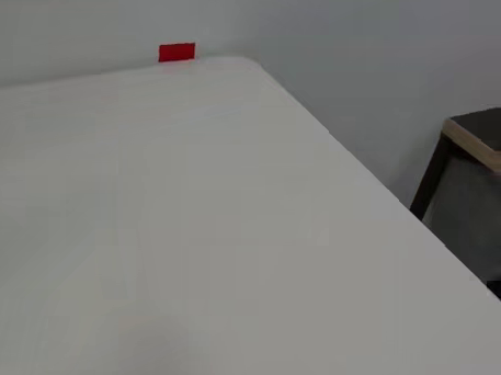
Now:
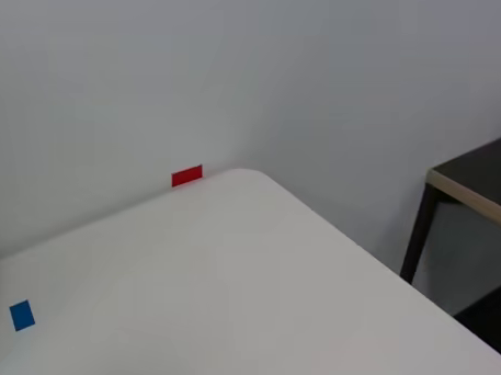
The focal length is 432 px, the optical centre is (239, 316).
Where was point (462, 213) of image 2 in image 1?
[475, 175]
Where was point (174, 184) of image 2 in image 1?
[162, 60]
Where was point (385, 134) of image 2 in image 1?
[404, 58]
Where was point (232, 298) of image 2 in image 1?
[192, 168]
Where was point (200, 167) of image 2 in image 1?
[192, 45]
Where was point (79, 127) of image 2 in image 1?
out of view
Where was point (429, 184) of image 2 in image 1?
[444, 135]
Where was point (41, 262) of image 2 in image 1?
[1, 108]
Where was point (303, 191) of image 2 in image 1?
[305, 105]
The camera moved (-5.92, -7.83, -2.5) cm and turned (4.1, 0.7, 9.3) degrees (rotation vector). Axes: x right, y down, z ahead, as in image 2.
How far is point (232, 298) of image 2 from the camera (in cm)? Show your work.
In image 1: (192, 168)
Lens distortion: small
Corrected for the turn = (192, 168) rotated by (-4.1, -0.7, -9.3) degrees = (167, 211)
Disparity in y = 211 - 298 = -87 px
Pixels from centre = 211 - 316 = -105 px
Depth = (focal length * move down - pixels from centre * move ahead) / disparity = (432 * (-7.83) - (-105) * (-2.5)) / (-87) = (-3382.56 - 262.5) / (-87) = -3645.06 / (-87) = 41.9 cm
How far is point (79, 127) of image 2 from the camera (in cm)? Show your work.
In image 1: out of view, so can't triangulate
Estimated depth ≈ 43.4 cm
